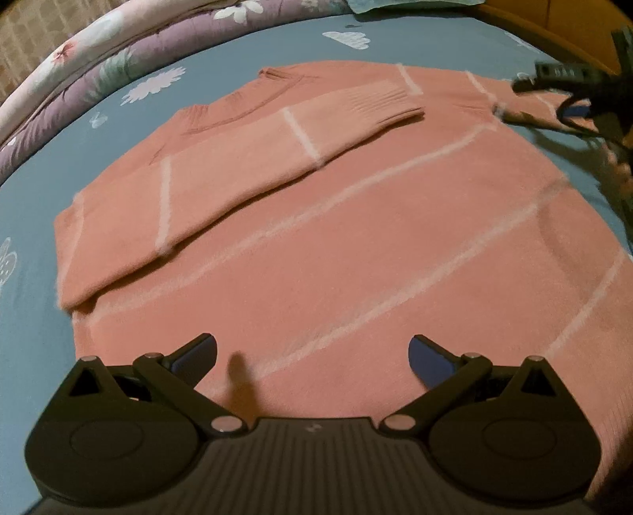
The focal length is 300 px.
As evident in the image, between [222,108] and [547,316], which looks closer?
[547,316]

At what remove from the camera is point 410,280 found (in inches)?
6.81

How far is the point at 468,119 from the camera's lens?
0.24 meters

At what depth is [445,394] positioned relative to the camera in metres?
0.07

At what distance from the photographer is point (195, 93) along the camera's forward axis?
36.4cm

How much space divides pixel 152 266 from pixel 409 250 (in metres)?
0.19

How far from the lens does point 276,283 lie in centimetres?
18.4

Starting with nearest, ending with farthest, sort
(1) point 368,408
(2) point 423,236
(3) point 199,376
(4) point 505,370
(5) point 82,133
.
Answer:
(4) point 505,370 → (3) point 199,376 → (1) point 368,408 → (2) point 423,236 → (5) point 82,133

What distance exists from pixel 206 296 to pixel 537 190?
27.5cm

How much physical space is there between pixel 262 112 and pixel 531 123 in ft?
1.05

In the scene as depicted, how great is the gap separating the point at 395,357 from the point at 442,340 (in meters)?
0.03

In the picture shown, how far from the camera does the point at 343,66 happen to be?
321 mm

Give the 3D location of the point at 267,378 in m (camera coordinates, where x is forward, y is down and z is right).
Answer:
(0.154, 0.062, -0.026)

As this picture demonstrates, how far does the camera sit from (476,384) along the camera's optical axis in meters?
0.08

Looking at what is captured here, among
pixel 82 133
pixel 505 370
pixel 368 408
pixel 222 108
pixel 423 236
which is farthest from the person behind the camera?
pixel 82 133

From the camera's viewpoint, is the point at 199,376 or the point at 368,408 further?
the point at 368,408

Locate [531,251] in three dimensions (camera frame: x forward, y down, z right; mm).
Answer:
(170, -11, 156)

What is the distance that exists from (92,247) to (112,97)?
1.728 ft

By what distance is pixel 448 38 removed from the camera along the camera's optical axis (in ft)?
1.36

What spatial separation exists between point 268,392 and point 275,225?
113 mm

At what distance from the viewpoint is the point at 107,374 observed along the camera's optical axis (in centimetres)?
7.1

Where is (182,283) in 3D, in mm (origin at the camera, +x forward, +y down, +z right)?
(194, 11, -93)

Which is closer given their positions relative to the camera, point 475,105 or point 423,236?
point 423,236
